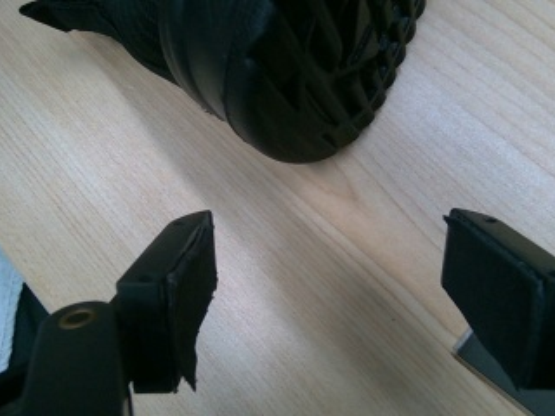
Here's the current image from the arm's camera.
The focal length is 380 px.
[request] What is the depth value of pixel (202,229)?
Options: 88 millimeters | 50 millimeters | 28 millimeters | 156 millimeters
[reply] 88 millimeters
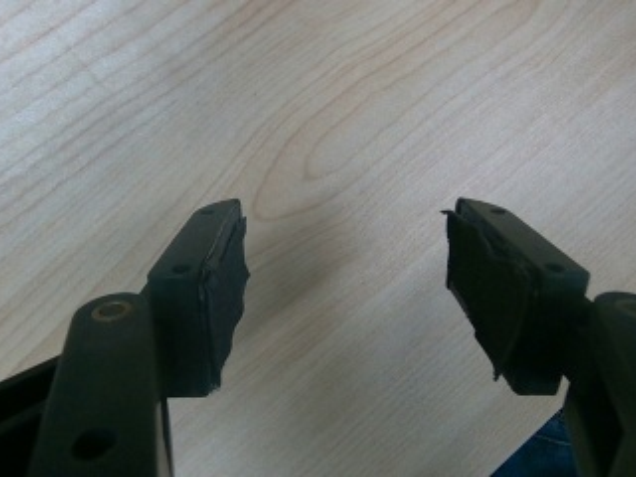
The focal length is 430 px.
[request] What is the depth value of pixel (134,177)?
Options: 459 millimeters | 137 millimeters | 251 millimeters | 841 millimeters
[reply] 137 millimeters
